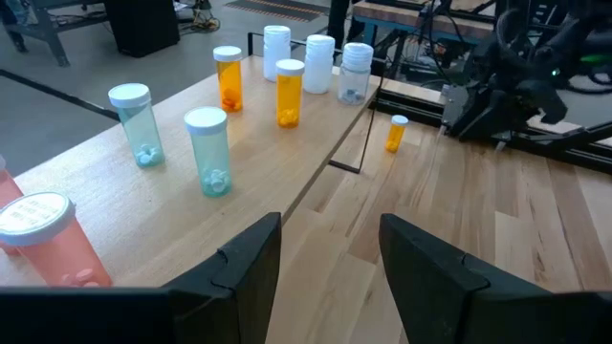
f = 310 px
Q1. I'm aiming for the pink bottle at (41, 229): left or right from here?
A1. left

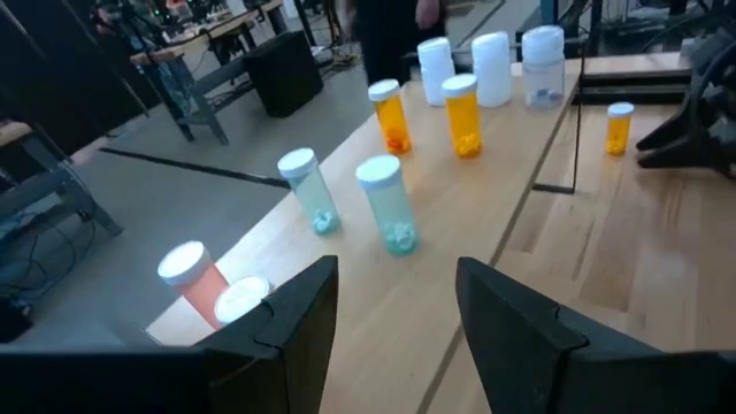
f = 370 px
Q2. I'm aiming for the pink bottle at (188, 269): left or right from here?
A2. left

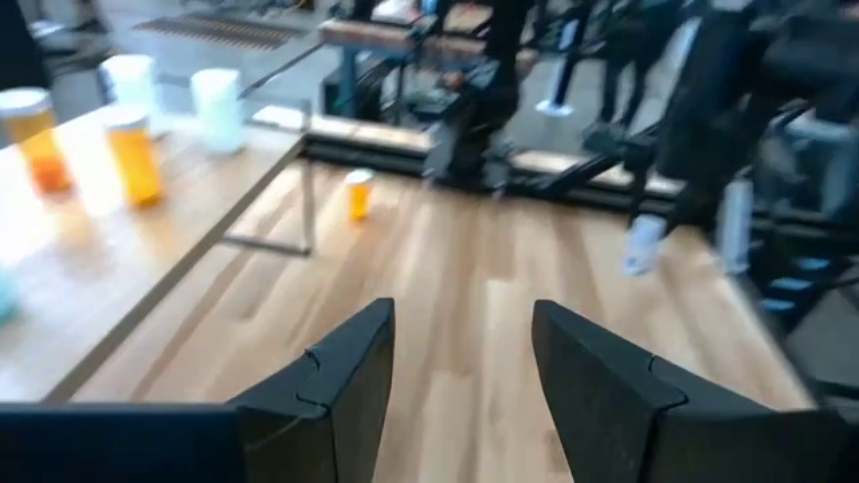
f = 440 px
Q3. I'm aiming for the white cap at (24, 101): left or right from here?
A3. left

